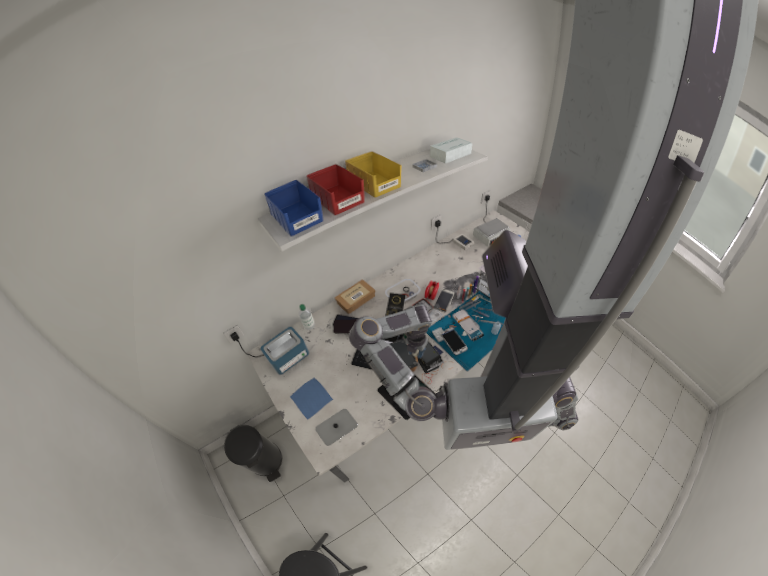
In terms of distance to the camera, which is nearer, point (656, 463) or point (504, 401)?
point (504, 401)

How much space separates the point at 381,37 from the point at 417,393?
1277 mm

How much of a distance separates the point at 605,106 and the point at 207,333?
5.073 ft

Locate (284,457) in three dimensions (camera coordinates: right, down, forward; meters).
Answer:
(-0.652, 1.110, 1.818)

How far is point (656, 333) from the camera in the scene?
6.592 ft

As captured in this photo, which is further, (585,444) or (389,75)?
(585,444)

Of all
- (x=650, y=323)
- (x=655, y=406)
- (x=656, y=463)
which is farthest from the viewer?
(x=650, y=323)

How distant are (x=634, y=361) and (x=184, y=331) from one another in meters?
3.179

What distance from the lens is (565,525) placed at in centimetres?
137.2

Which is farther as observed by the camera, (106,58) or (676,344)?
(676,344)

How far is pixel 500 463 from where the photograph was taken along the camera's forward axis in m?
1.727

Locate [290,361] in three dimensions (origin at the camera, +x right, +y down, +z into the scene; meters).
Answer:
(-0.436, 0.342, 1.416)

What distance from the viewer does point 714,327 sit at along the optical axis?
4.874 ft

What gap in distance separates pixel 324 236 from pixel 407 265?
0.616 meters

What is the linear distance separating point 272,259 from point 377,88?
85.2 centimetres

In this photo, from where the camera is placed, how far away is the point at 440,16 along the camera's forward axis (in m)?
1.033

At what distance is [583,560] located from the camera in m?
1.178

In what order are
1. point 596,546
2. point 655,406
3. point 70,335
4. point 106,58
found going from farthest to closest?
point 655,406 → point 596,546 → point 70,335 → point 106,58

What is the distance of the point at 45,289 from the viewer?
0.672 meters

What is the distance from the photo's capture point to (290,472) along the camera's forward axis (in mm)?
1749

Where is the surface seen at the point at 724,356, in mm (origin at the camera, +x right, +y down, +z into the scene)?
(2699, 543, 1440)

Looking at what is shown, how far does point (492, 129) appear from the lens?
172.2 cm

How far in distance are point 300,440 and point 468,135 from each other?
5.820 feet
